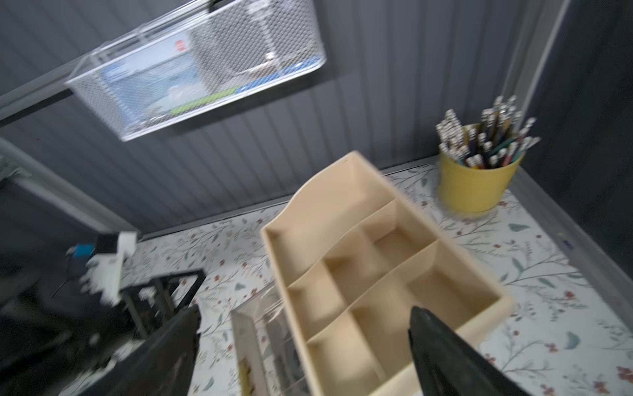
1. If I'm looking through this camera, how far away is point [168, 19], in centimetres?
37.9 centimetres
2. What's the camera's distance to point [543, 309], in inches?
13.9 inches
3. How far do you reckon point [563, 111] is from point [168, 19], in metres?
0.734 metres
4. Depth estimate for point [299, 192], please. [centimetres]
29.3 centimetres
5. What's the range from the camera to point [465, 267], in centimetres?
18.2 centimetres
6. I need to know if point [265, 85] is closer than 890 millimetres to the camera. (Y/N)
Y
